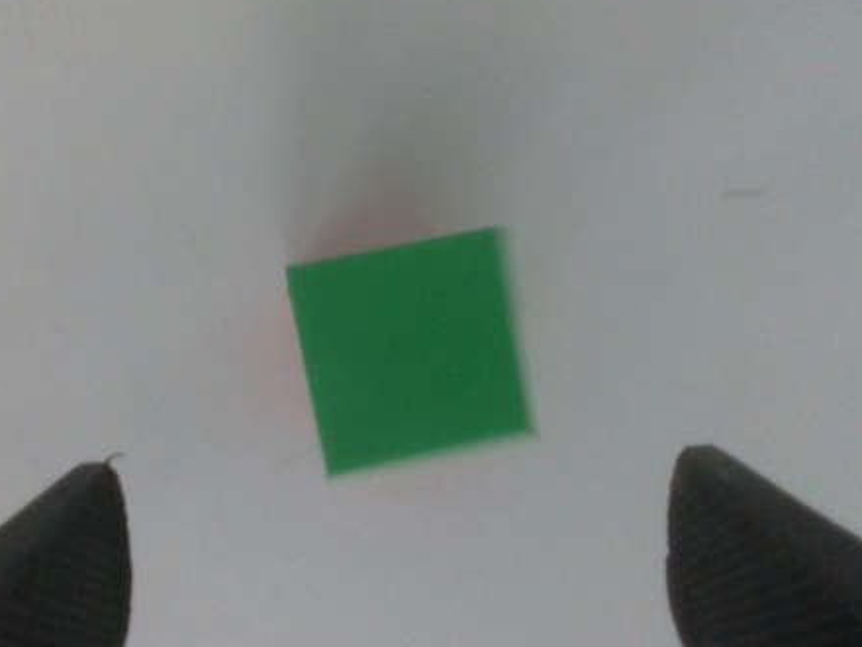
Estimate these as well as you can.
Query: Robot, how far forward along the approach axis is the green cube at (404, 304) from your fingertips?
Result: About 8.4 cm.
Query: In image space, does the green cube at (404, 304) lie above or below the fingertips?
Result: Above.
